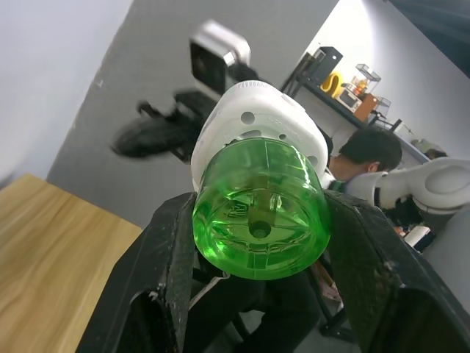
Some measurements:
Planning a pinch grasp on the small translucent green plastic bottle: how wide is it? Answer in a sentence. The small translucent green plastic bottle is roughly 0.041 meters across.
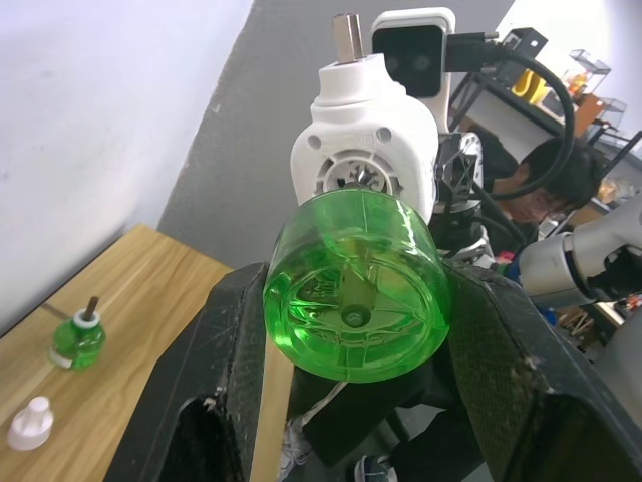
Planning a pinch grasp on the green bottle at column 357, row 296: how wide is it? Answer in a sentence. The green bottle at column 357, row 296 is roughly 0.041 meters across.
